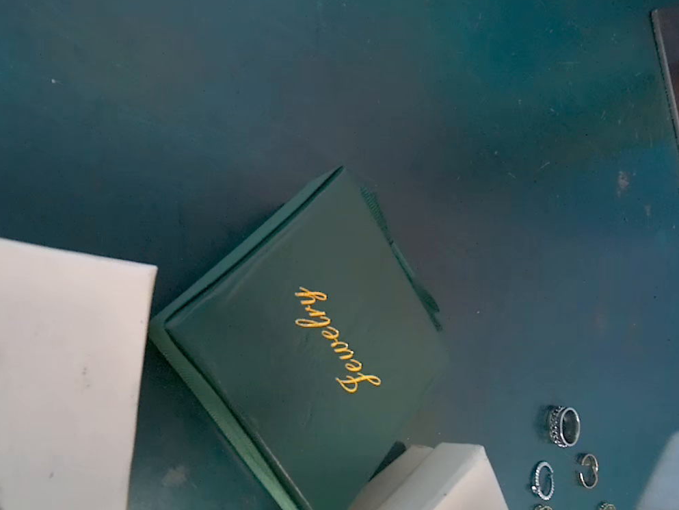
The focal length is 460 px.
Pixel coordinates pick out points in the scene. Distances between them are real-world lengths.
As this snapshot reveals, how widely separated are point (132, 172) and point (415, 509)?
144mm

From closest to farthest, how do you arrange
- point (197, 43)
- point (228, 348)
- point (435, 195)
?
1. point (228, 348)
2. point (197, 43)
3. point (435, 195)

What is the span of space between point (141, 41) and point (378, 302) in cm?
11.9

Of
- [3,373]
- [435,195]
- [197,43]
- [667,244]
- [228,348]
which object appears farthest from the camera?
[667,244]

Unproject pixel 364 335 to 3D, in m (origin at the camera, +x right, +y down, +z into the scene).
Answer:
(0.007, 0.027, 0.159)

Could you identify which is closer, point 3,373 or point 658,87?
point 3,373

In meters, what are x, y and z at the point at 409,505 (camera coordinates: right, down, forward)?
(0.023, 0.082, 0.159)

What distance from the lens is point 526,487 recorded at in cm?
26.4

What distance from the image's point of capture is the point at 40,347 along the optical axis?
0.095 m

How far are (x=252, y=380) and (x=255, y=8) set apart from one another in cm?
14.0

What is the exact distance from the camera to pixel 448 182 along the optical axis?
250 millimetres

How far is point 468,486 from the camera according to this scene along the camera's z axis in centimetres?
16.7

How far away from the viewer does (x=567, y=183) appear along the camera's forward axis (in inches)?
12.72

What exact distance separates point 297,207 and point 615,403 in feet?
0.934

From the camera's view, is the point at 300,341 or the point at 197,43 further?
the point at 197,43

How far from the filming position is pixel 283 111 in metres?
0.191

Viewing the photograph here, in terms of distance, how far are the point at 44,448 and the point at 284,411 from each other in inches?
2.61

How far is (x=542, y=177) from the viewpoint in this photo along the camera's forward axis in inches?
12.03

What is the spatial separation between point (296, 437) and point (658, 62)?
434mm

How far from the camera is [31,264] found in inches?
3.82

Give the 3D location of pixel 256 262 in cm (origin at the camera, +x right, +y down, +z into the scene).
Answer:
(-2.6, 0.3, 13.7)

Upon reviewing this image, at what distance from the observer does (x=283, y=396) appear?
0.137 m
